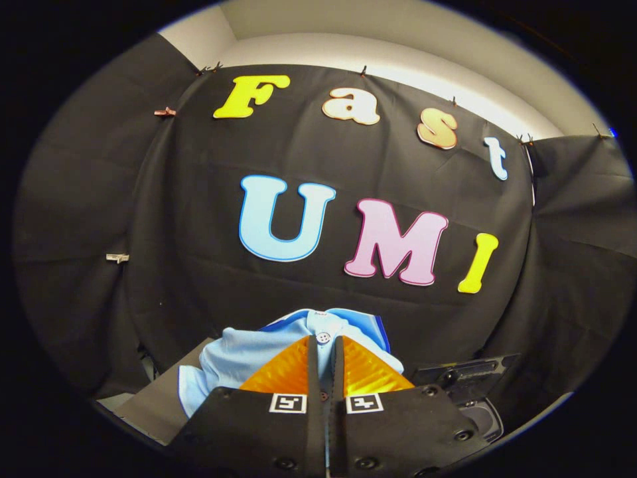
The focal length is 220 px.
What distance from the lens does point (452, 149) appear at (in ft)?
2.401

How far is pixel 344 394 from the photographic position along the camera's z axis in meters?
0.068

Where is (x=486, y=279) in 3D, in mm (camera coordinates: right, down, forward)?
(756, 204, 755)

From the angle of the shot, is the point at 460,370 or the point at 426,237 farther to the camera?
the point at 426,237

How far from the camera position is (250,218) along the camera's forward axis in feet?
2.412

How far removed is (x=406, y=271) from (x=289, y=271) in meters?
0.426

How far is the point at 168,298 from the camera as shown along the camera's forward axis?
2.433 ft

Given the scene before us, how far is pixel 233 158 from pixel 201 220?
0.953ft

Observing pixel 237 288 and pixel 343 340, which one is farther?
pixel 237 288

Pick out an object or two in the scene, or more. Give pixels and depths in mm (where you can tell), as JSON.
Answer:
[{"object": "washing machine", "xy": [471, 385], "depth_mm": 302}, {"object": "black cloth wall", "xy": [198, 219], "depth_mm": 733}, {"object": "light blue shirt", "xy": [245, 362]}]

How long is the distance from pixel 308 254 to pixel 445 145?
2.547 feet

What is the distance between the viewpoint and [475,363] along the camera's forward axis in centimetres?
33.4

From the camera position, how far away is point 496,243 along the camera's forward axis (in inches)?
29.49

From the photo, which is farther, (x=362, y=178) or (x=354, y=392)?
(x=362, y=178)

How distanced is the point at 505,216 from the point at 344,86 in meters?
1.001

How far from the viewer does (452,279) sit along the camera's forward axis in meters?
0.753

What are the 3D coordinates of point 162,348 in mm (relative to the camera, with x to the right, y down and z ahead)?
(-800, 612, 736)

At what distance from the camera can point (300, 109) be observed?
2.364 feet
